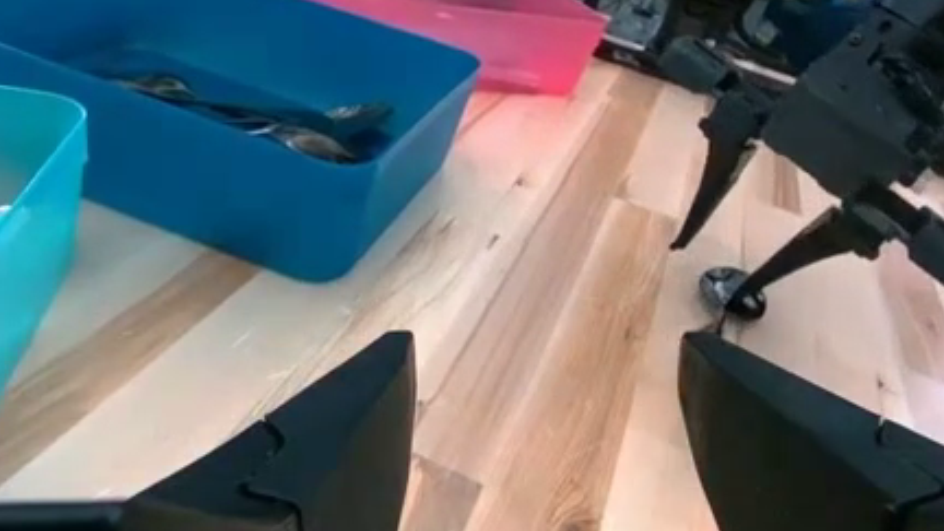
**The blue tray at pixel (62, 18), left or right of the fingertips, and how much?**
The sideways correction needed to align the end effector with the blue tray at pixel (62, 18) is 27.1 cm left.

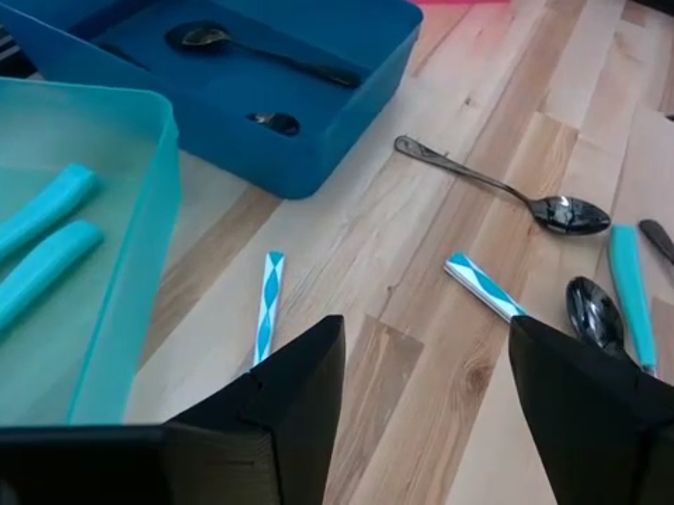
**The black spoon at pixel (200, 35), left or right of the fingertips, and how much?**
The sideways correction needed to align the end effector with the black spoon at pixel (200, 35) is 17.0 cm left.

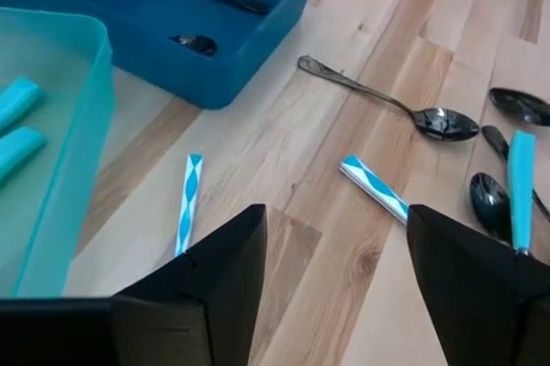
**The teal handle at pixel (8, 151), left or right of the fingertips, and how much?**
The sideways correction needed to align the end effector with the teal handle at pixel (8, 151) is 20.4 cm left.

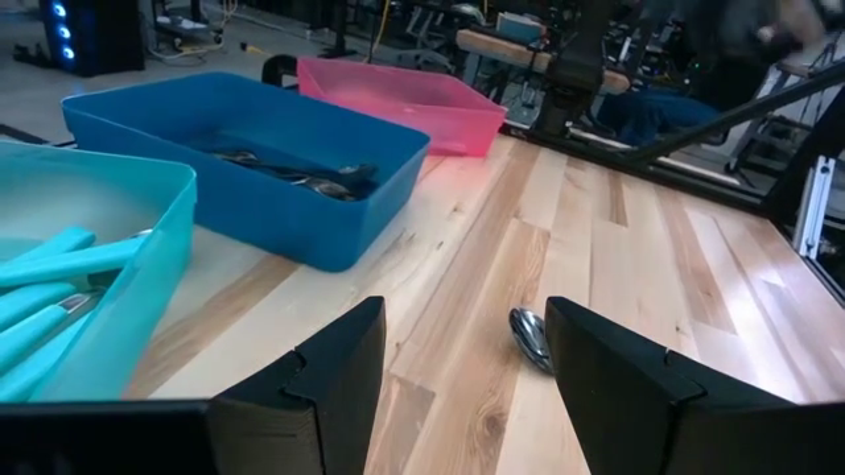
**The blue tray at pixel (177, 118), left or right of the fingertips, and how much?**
The sideways correction needed to align the end effector with the blue tray at pixel (177, 118) is 26.7 cm left.

